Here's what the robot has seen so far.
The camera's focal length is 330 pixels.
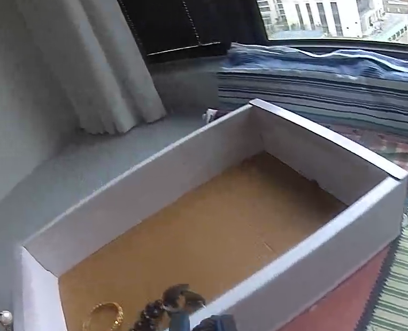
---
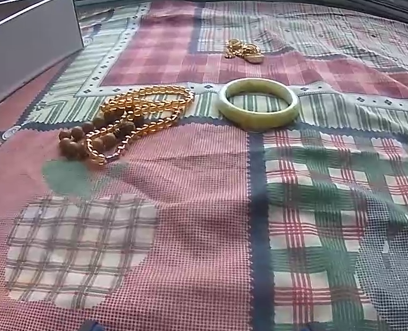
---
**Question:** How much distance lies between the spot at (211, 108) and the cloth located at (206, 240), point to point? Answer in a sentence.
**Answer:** Between the spot at (211, 108) and the cloth located at (206, 240), the distance is 152 mm.

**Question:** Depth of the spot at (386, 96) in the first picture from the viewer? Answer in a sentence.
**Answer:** The distance between the lens and the spot at (386, 96) in the first picture is 515 mm.

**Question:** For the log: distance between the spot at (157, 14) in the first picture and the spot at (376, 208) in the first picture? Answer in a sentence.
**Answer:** Measured in 3D, the distance from the spot at (157, 14) in the first picture to the spot at (376, 208) in the first picture is 867 mm.

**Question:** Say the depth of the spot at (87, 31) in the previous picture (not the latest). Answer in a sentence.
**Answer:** Along the camera's viewing axis, the spot at (87, 31) in the previous picture (not the latest) is 784 mm out.

